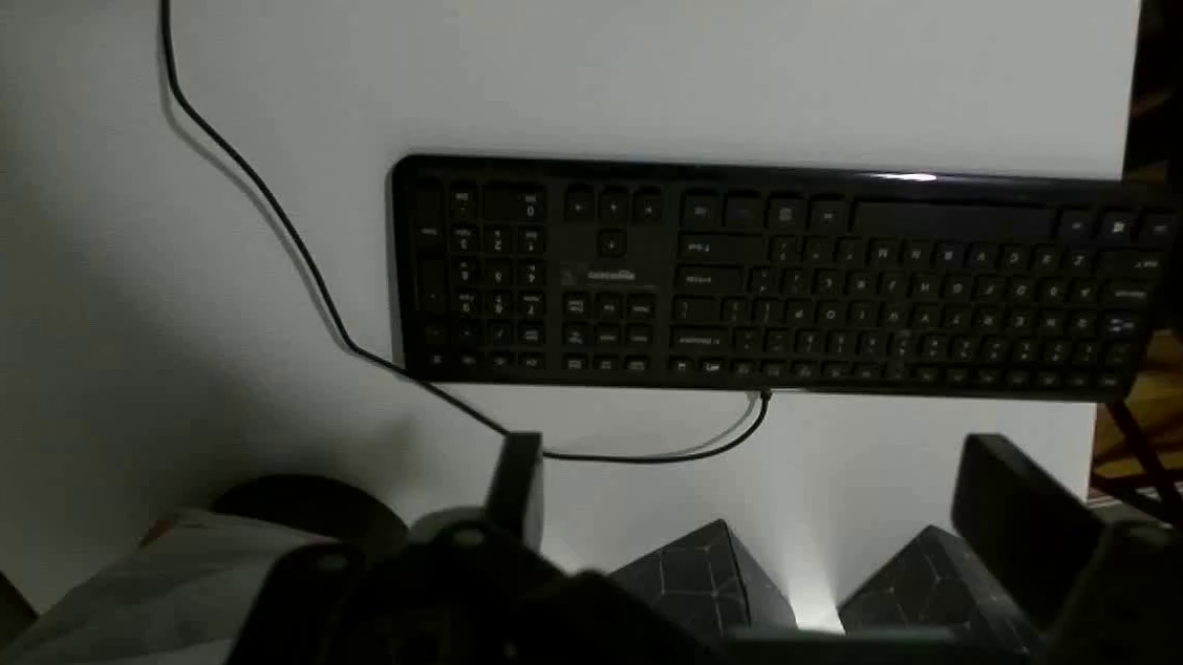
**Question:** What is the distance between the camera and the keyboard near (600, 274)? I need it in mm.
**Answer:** about 442 millimeters

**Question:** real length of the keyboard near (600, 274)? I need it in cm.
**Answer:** about 44.3 centimeters

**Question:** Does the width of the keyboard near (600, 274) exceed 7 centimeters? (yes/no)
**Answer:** yes

